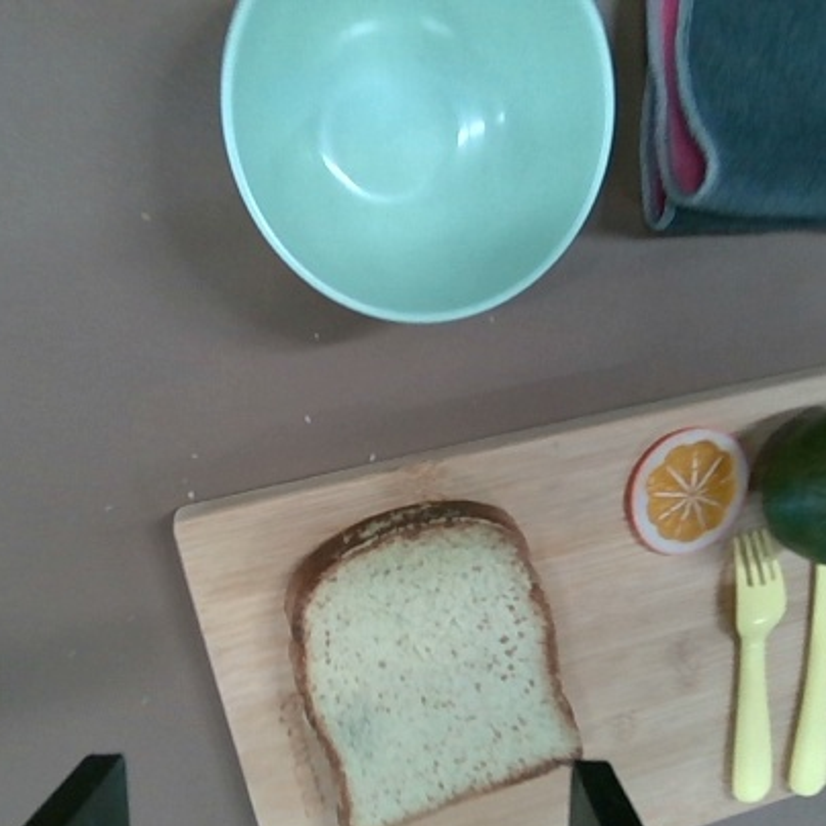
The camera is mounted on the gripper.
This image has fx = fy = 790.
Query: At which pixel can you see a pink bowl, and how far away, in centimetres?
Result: no pink bowl visible
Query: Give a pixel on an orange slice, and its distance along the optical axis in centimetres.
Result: 687,493, 34.4 cm
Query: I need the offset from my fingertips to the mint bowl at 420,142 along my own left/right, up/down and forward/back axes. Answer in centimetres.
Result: right: 1.6 cm / up: 16.9 cm / forward: 13.3 cm
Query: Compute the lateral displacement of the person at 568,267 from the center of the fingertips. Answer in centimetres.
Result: no person in this image
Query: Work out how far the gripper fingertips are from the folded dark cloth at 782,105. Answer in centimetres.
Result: 28.5 cm
